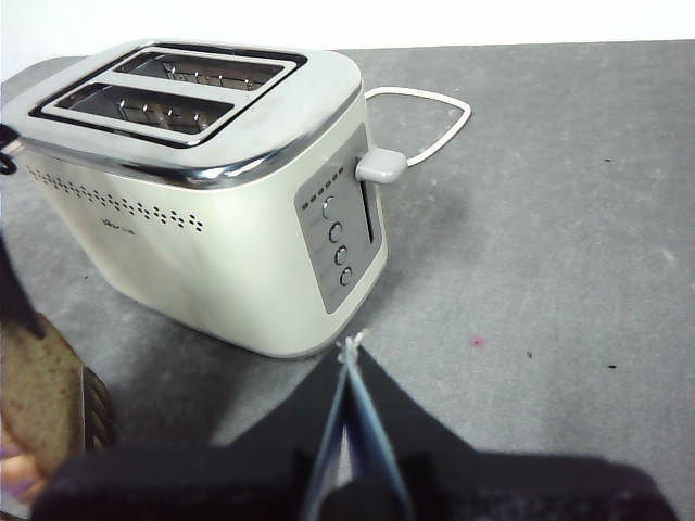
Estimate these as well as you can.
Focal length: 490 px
**Question:** Let's figure out how wide the toaster is. Use inches. Roughly is fine.
**Answer:** 9 inches.

**Question:** camera to the toaster distance pls
Use inches. Roughly is fine.
**Answer:** 10 inches.

**Question:** the depth at the grey button located at (341, 255) (inches)? Roughly is fine.
**Answer:** 13 inches.

